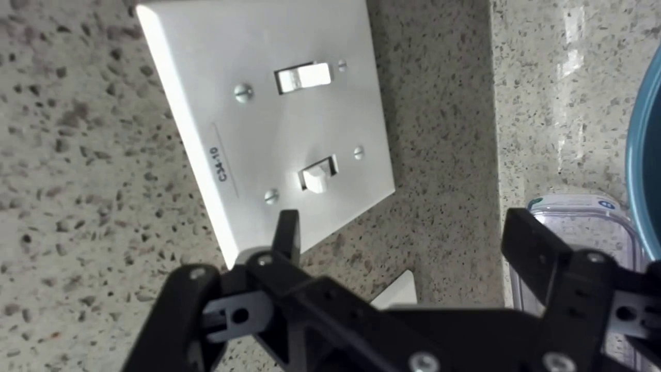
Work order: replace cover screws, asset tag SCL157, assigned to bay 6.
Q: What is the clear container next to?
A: The clear container is next to the round blue object at the right edge.
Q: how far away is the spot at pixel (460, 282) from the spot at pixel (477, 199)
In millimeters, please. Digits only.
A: 72
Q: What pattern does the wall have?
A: Dark speckles on beige-grey
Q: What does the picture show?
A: A black robotic gripper is in front of a speckled surface with a white double light switch plate, with a clear container and part of a round blue object at the right.
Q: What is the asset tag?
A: The asset tag is SCL157.
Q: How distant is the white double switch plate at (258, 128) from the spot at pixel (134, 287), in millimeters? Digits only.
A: 75
